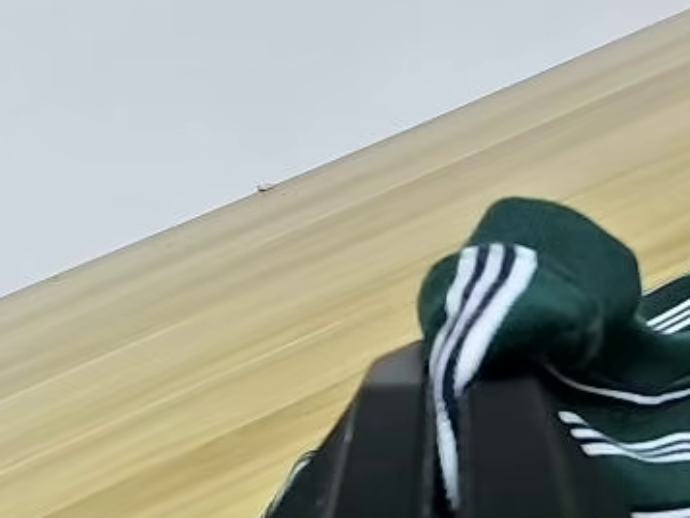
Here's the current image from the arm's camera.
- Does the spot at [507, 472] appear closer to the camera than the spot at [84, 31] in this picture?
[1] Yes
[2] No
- [1]
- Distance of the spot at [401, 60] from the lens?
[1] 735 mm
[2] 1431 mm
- [1]
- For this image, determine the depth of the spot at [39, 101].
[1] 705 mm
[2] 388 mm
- [1]
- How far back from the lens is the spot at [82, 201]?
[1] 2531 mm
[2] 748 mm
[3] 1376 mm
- [2]
